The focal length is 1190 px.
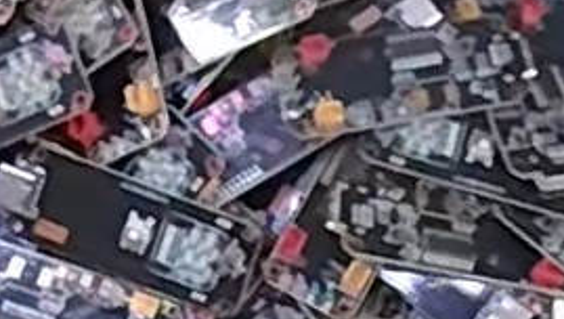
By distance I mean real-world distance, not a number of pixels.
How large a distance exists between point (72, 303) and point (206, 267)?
0.087 feet

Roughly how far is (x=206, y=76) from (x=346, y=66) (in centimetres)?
2.8

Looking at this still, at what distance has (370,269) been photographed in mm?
225

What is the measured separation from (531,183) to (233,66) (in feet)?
0.209

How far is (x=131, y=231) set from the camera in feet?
0.757

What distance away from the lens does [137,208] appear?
0.231 metres

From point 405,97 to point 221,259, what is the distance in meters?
0.047

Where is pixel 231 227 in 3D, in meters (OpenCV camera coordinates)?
(-0.009, 0.013, 0.228)

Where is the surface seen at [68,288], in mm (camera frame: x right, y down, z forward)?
(-41, 25, 233)

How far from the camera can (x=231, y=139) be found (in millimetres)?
239

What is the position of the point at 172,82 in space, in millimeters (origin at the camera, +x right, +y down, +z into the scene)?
(-22, -15, 238)

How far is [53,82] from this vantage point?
8.95 inches

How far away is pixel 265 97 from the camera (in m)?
0.239

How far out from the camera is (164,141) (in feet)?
0.757

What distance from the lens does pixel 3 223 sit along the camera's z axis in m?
0.236

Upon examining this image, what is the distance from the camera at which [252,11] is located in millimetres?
233

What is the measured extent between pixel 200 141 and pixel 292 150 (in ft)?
0.062

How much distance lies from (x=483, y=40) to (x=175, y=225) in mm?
71
